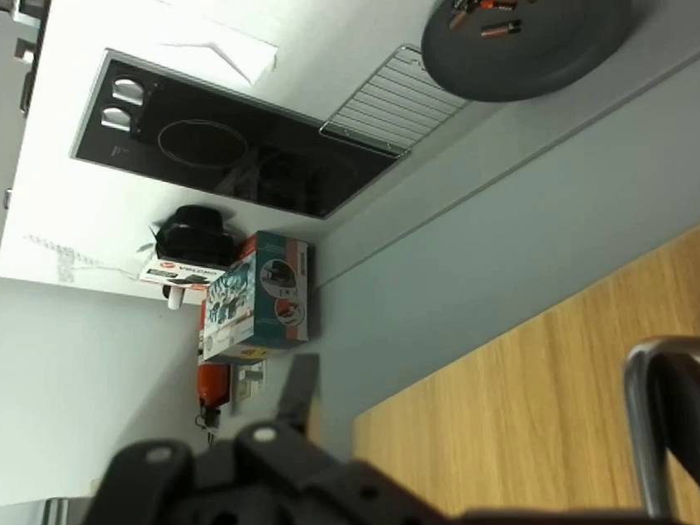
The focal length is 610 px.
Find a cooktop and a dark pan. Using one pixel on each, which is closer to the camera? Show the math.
Cooktop: at (202, 140), depth ~ 100.7 cm
Dark pan: at (525, 50), depth ~ 79.7 cm
Depths: 79.7 < 100.7
Answer: dark pan
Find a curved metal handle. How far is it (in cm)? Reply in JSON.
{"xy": [645, 414], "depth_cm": 15.6}
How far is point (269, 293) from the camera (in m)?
1.316
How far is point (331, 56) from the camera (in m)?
0.829
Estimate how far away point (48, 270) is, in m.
1.554
